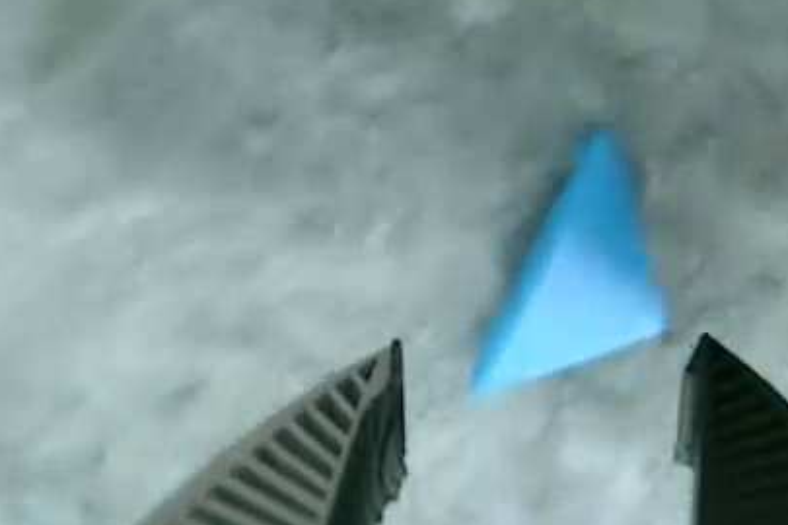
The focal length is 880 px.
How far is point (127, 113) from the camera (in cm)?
13.1
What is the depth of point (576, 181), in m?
0.14
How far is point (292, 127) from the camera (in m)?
0.13
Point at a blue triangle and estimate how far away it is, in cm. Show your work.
Pixel: (588, 300)
Edge pixels: (527, 255), (664, 325)
Size in pixels = √((664 − 527)² + (325 − 255)²) = 154 px
Actual size ≈ 2.7 cm
Depth = focal length × actual size ÷ size in pixels = 880 × 2.7 ÷ 154 = 15.4 cm
